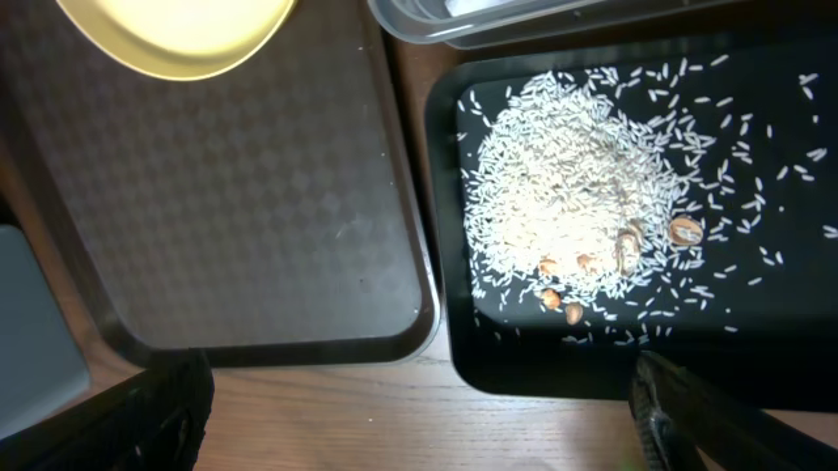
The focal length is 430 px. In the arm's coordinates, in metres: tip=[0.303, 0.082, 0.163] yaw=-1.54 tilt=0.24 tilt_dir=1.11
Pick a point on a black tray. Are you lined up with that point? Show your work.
Black tray: pixel (219, 185)
Going straight down, the gripper lands at: (478, 204)
Error right in the image ~ -0.179 m
Error up in the image ~ 0.004 m
Image right, in the arm's axes = (cos(yaw), sin(yaw)) = (cos(-1.54), sin(-1.54)) = (0.031, -1.000)
Image up, in the arm's axes = (-sin(yaw), cos(yaw)) = (1.000, 0.031)
Move = error right * image right + error up * image up = -0.179 * (0.031, -1.000) + 0.004 * (1.000, 0.031) = (-0.002, 0.179) m
New position = tip + move = (0.303, 0.082) + (-0.002, 0.179) = (0.301, 0.261) m
Distance to move = sqrt((-0.002)**2 + 0.179**2) = 0.179 m
Lined up (within 0.02 m)? 0.179 >= 0.02, so no
